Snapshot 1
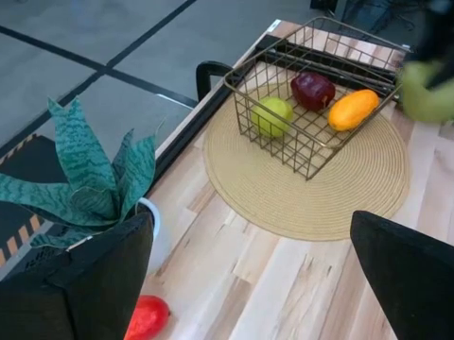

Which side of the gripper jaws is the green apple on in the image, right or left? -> Right.
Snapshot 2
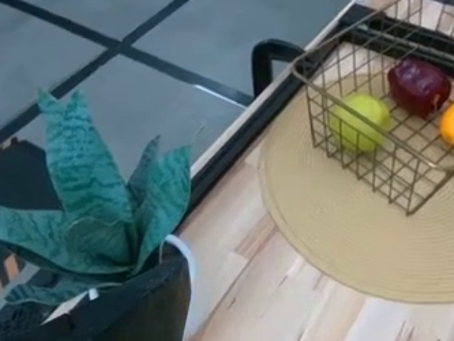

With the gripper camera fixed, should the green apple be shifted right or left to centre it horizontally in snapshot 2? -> Left.
